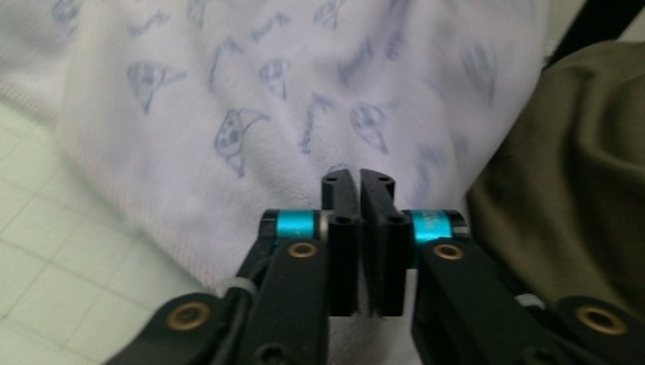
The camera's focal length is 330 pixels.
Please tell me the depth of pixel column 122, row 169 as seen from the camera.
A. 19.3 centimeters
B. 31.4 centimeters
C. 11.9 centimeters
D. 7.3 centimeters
C
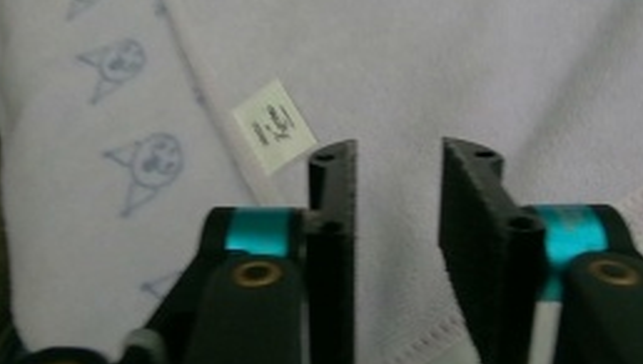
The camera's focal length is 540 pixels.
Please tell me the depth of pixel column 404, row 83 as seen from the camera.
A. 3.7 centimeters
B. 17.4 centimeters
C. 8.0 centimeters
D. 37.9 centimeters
B
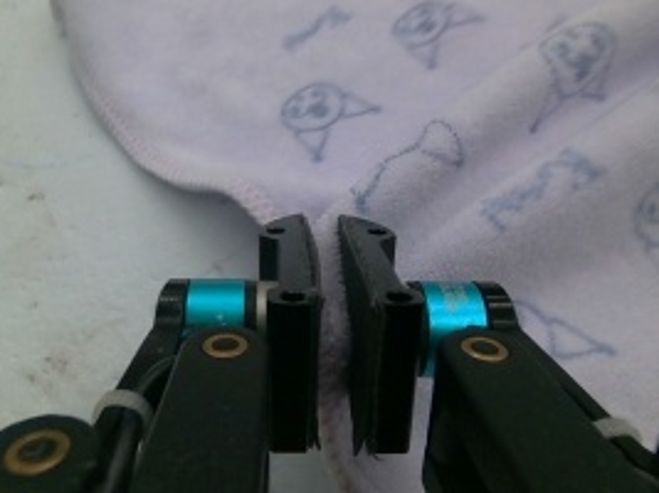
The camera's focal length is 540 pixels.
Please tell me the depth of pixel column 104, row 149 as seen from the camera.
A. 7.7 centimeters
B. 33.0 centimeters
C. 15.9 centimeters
C
